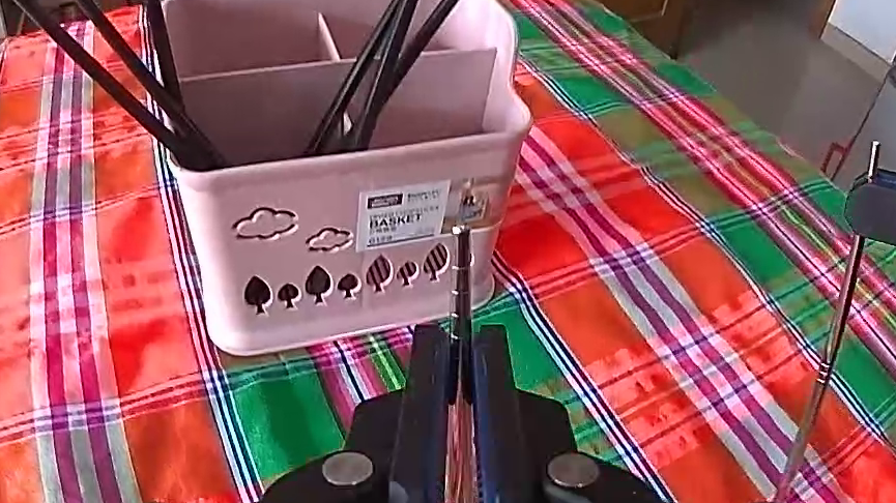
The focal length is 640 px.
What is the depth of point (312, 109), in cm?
26.6
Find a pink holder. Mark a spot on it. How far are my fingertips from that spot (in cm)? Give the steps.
Where the fingertips would meet: at (462, 344), depth ≈ 13.1 cm
Pink holder: at (324, 246), depth ≈ 26.3 cm
Ahead = object depth - fingertip depth = 26.3 - 13.1 = 13.2 cm
Right of the fingertips ≈ -5.8 cm
Down from the fingertips ≈ -0.6 cm
Distance = sqrt(ahead^2 + right^2 + down^2) = sqrt(13.2^2 + (-5.8)^2 + (-0.6)^2) = 14.4 cm
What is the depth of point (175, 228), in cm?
33.2
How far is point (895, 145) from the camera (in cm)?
92.6
